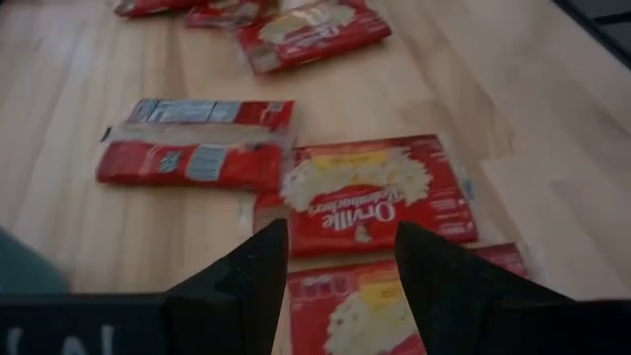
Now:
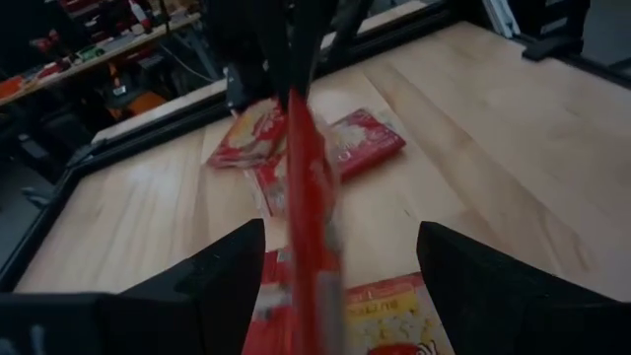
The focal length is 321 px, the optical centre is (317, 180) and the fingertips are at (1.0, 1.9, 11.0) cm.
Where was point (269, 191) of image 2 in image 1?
[253, 52]
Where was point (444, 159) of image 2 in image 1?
[421, 55]
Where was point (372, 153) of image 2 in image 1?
[358, 35]
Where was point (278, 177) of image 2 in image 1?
[264, 40]
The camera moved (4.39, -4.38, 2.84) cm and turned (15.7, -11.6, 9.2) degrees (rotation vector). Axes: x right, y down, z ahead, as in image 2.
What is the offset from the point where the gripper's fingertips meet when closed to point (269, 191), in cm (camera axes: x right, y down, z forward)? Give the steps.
Match in image 1: (253, 52)
Lens distortion: small
Without the rotation = (253, 52) rotated by (-15.7, 11.6, -9.2) degrees = (310, 153)
Shift in x = 310 - 269 = 41 px
Pixels from centre = 310 - 317 = -7 px
Depth = (focal length * move right - pixels from centre * move ahead) / shift = (321 * 4.39 - (-7) * 2.84) / 41 = (1409.19 - (-19.88)) / 41 = 1429.07 / 41 = 34.9 cm
Right of the camera = (x - centre x) * depth / focal length = (269 - 317) * 34.9 / 321 = -5.2 cm
Down from the camera = (y - centre y) * depth / focal length = (191 - 180) * 34.9 / 321 = 1.2 cm
Offset = (right, down, depth) - fingertips = (-5.2, 1.2, 34.9) - (1.0, 1.9, 11.0) = (-6.2, -0.7, 23.9) cm
Between the fingers? no
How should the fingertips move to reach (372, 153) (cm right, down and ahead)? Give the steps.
Match in image 1: (358, 35)
Lens distortion: small
Without the rotation = (358, 35) rotated by (-15.7, 11.6, -9.2) degrees = (404, 118)
Shift in y = 118 - 153 = -35 px
Pixels from centre = 118 - 180 = -62 px
Depth = (focal length * move down - pixels from centre * move ahead) / shift = (321 * (-4.38) - (-62) * 2.84) / (-35) = (-1405.98 - (-176.08)) / (-35) = -1229.9 / (-35) = 35.1 cm
Right of the camera = (x - centre x) * depth / focal length = (372 - 317) * 35.1 / 321 = 6.0 cm
Down from the camera = (y - centre y) * depth / focal length = (153 - 180) * 35.1 / 321 = -3.0 cm
Offset = (right, down, depth) - fingertips = (6.0, -3.0, 35.1) - (1.0, 1.9, 11.0) = (5.0, -4.9, 24.1) cm
Between the fingers? no
